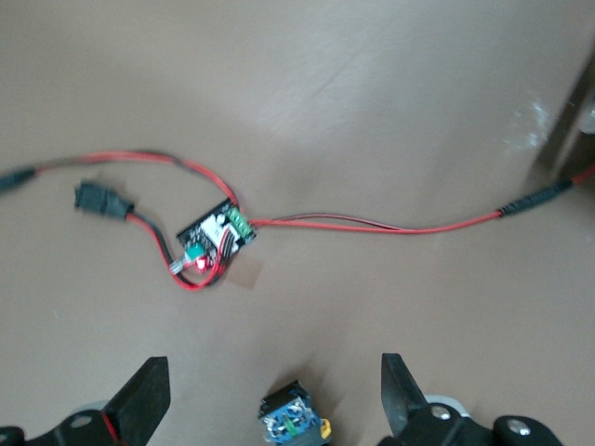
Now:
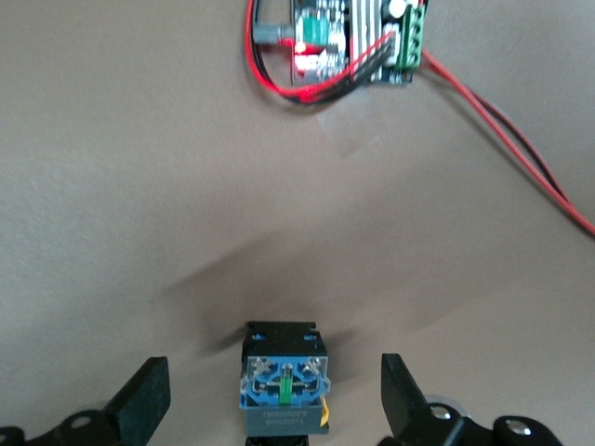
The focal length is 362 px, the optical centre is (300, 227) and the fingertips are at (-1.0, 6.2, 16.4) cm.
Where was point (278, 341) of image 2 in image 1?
[275, 402]
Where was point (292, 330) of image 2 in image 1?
[282, 391]
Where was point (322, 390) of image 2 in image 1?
[309, 417]
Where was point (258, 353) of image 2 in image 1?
[265, 415]
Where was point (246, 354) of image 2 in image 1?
[260, 418]
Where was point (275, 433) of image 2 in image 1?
out of view
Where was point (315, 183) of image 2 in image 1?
[246, 309]
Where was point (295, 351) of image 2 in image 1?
[282, 403]
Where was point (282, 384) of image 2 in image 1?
[286, 425]
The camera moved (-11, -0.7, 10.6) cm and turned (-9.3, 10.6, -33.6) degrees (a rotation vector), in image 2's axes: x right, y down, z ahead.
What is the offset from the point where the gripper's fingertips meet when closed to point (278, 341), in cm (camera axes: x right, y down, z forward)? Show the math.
Match in image 1: (275, 402)
Lens distortion: small
With the camera's turn undone = (275, 402) rotated by (9.3, -10.6, 33.6) degrees = (136, 283)
Shift in x = 136 - 278 = -142 px
Pixels from centre = 136 - 300 = -164 px
Depth = (focal length * move right - pixels from centre * move ahead) / shift = (362 * (-11) - (-164) * 10.6) / (-142) = (-3982 - (-1738.4)) / (-142) = -2243.6 / (-142) = 15.8 cm
Right of the camera = (x - centre x) * depth / focal length = (278 - 300) * 15.8 / 362 = -1.0 cm
Down from the camera = (y - centre y) * depth / focal length = (341 - 227) * 15.8 / 362 = 5.0 cm
Offset = (right, down, depth) - fingertips = (-1.0, 5.0, 15.8) - (-1.0, 6.2, 16.4) = (0.0, -1.2, -0.6) cm
Between the fingers? maybe
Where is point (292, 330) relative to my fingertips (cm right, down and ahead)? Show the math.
Match in image 1: (282, 391)
Lens distortion: small
With the camera's turn undone = (282, 391) rotated by (9.3, -10.6, 33.6) degrees = (148, 278)
Shift in x = 148 - 292 = -144 px
Pixels from centre = 148 - 300 = -152 px
Depth = (focal length * move right - pixels from centre * move ahead) / shift = (362 * (-11) - (-152) * 10.6) / (-144) = (-3982 - (-1611.2)) / (-144) = -2370.8 / (-144) = 16.5 cm
Right of the camera = (x - centre x) * depth / focal length = (292 - 300) * 16.5 / 362 = -0.4 cm
Down from the camera = (y - centre y) * depth / focal length = (330 - 227) * 16.5 / 362 = 4.7 cm
Offset = (right, down, depth) - fingertips = (-0.4, 4.7, 16.5) - (-1.0, 6.2, 16.4) = (0.6, -1.5, 0.1) cm
Between the fingers? maybe
